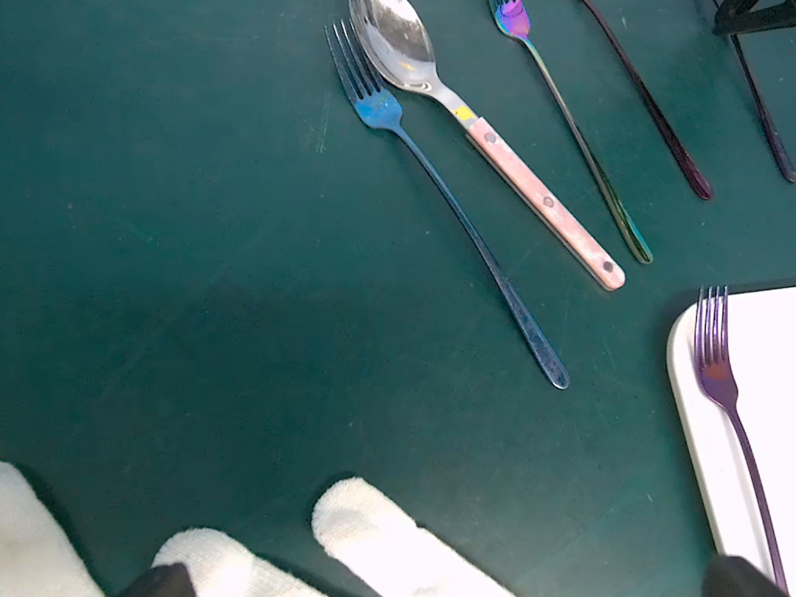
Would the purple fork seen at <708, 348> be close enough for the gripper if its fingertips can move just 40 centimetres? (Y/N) Y
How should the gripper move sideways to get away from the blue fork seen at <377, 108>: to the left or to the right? right
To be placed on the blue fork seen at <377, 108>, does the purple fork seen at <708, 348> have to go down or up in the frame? up
